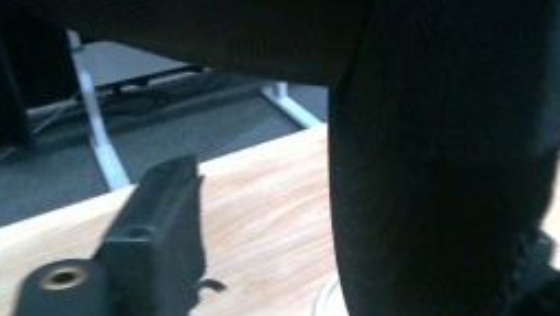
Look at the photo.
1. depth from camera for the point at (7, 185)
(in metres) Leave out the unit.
1.507
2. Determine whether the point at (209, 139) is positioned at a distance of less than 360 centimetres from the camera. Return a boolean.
True
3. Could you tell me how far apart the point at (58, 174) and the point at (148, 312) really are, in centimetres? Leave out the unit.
163.5
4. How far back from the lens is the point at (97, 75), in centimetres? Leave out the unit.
175.5
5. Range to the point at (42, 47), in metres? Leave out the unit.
1.811
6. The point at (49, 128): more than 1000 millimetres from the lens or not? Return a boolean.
True
